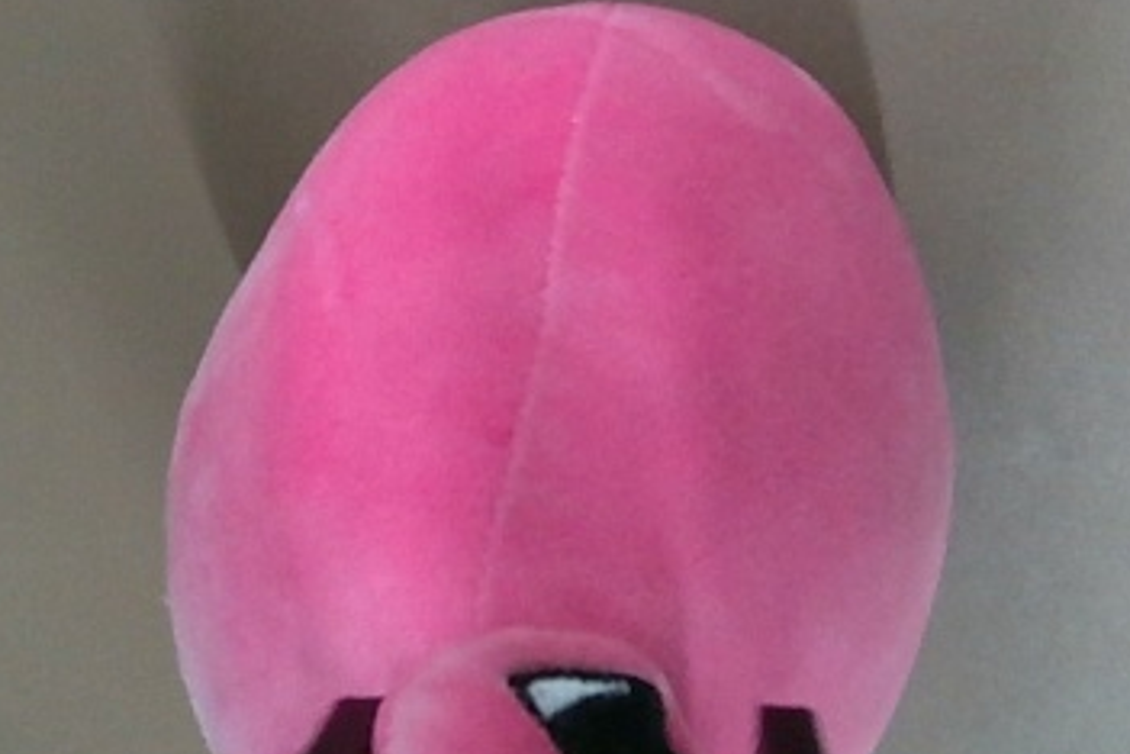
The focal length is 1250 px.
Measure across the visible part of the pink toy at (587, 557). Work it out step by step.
Actual size ≈ 12.8 cm
Edges: (172, 557), (941, 557)
Apparent size = 941 − 172 = 769 px
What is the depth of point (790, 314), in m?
0.187
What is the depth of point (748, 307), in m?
0.182
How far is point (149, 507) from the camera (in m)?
0.330
